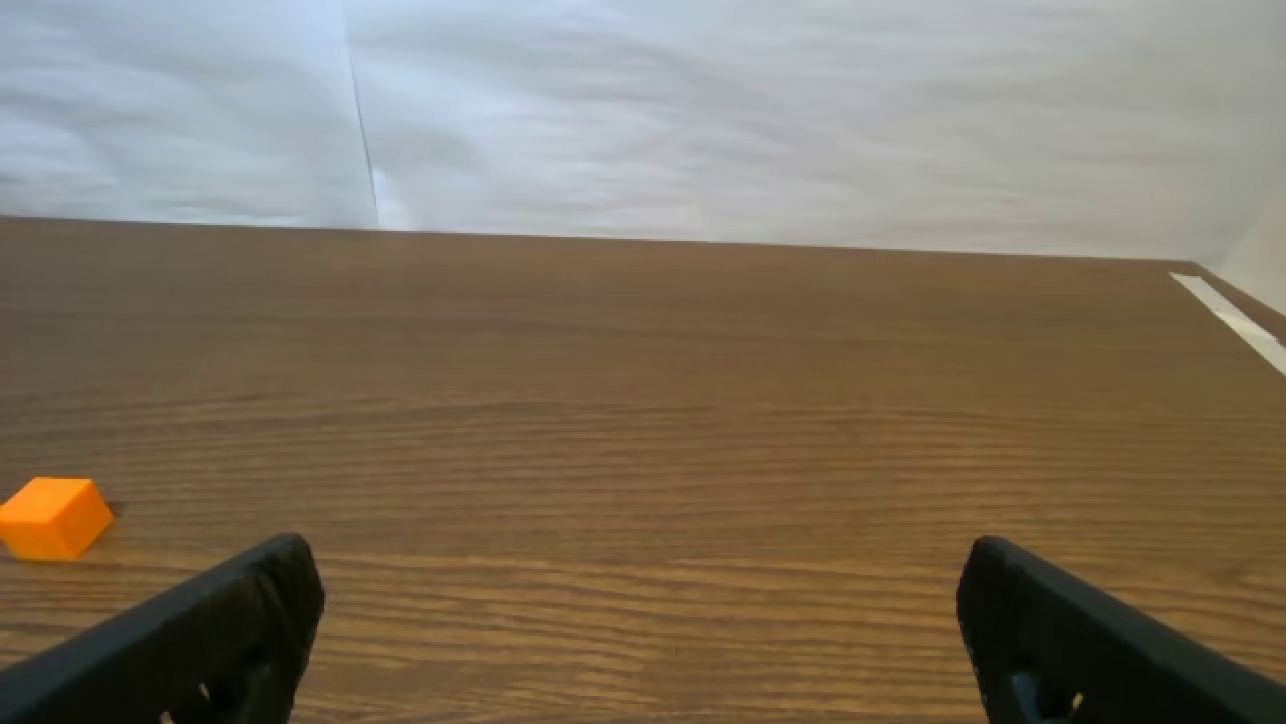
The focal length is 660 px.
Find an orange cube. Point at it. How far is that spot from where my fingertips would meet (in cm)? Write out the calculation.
Where the fingertips would meet: pixel (646, 564), depth: about 9.8 cm
Orange cube: pixel (55, 515), depth: about 28.2 cm
Forward = object depth - fingertip depth = 28.2 - 9.8 = 18.4 cm
Right of the fingertips: about -25.6 cm
Down from the fingertips: about 3.4 cm
Straight-line distance = sqrt(forward^2 + right^2 + down^2) = sqrt(18.4^2 + (-25.6)^2 + 3.4^2) = 31.7 cm
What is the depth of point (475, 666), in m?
0.261
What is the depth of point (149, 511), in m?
0.318
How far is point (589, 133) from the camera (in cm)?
56.5
